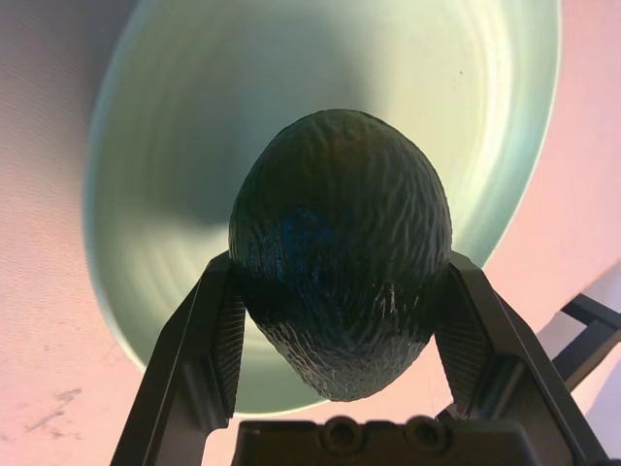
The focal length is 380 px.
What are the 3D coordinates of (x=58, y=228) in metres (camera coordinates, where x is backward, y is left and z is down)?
(-0.114, 0.074, -0.001)

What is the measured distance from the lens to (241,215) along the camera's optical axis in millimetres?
94

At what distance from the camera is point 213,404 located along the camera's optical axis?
3.39 inches

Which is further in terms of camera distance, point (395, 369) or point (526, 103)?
point (526, 103)

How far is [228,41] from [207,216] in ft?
0.181

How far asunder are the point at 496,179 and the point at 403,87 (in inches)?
3.61

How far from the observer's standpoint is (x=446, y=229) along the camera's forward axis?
95 mm

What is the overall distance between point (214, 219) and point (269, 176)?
0.050 meters

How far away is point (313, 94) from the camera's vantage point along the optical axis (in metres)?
0.128

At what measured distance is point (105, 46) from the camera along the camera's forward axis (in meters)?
0.098

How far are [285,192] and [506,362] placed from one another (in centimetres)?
5.9

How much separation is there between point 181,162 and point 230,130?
1.8 centimetres

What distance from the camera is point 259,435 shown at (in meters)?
0.060

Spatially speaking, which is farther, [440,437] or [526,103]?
[526,103]

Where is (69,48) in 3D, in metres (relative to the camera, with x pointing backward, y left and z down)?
(-0.095, 0.060, -0.047)

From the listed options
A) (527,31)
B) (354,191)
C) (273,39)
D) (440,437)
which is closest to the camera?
(440,437)

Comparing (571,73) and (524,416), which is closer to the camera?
(524,416)

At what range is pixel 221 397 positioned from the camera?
0.087 metres

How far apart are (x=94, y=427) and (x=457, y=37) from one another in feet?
0.707

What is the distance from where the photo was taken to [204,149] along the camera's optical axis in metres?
0.119

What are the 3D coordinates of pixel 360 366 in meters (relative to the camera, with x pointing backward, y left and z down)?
(-0.098, -0.014, 0.035)

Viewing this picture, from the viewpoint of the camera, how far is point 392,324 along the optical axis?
0.303 feet

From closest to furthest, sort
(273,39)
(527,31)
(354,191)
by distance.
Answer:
(354,191)
(273,39)
(527,31)
